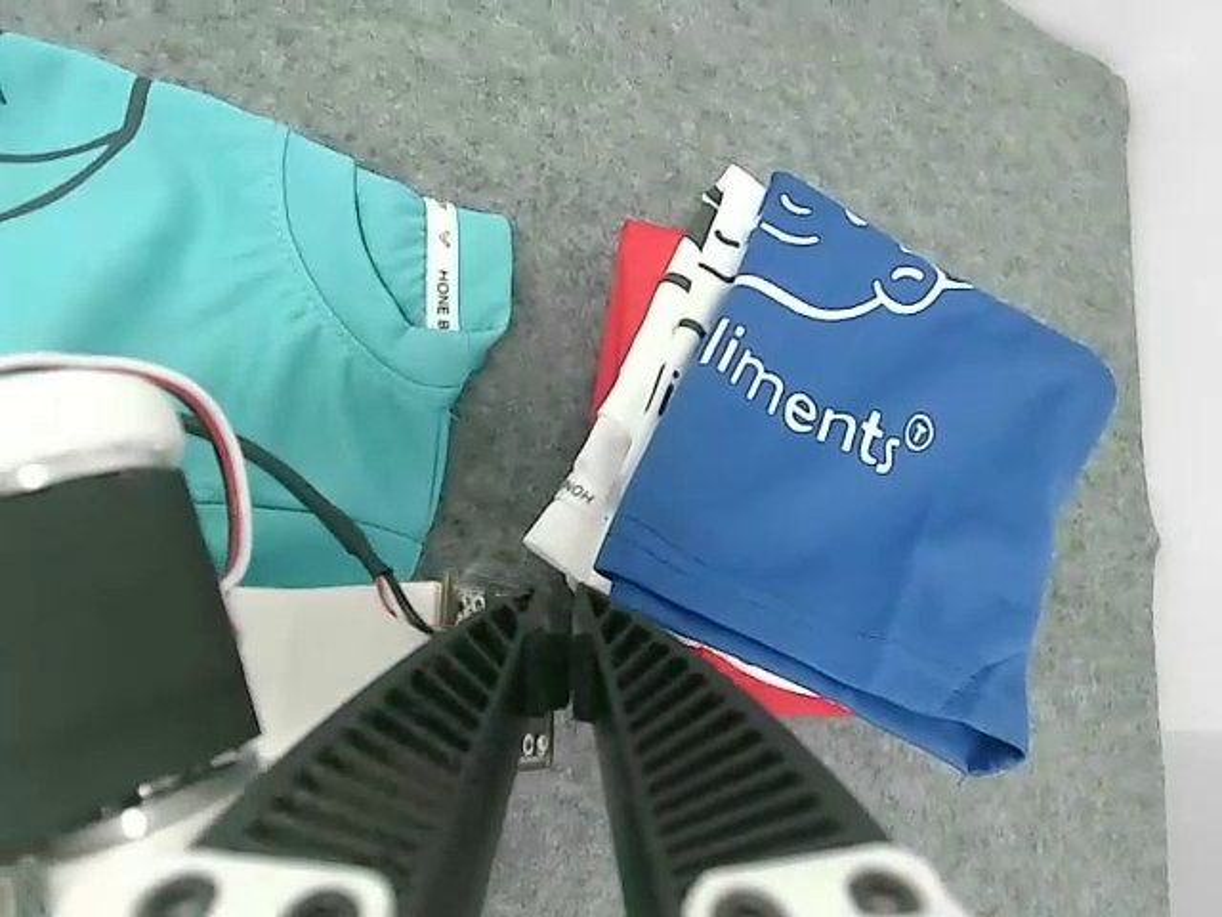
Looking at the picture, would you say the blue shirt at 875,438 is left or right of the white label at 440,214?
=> right
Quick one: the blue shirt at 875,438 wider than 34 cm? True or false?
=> False.
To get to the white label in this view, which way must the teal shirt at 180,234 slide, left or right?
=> right
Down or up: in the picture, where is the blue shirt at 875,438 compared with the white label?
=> down
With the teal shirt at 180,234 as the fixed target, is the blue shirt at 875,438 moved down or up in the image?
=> up
